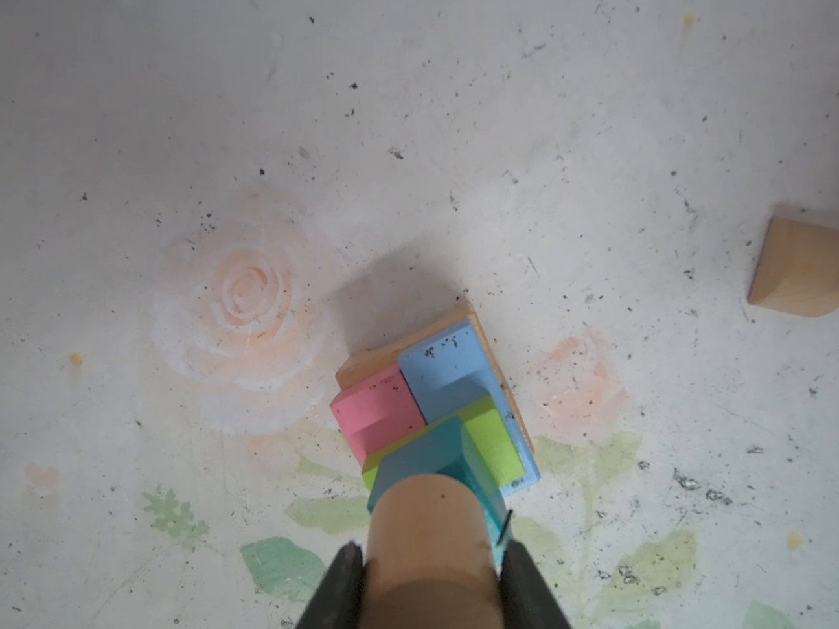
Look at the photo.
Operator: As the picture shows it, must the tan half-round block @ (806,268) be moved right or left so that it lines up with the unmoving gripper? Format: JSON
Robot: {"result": "left"}
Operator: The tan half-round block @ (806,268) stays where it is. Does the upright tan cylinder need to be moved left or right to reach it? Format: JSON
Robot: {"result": "right"}
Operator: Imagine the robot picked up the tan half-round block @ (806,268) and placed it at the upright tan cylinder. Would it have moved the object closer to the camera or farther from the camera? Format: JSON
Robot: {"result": "closer"}
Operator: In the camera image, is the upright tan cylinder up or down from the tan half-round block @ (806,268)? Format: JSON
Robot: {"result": "down"}
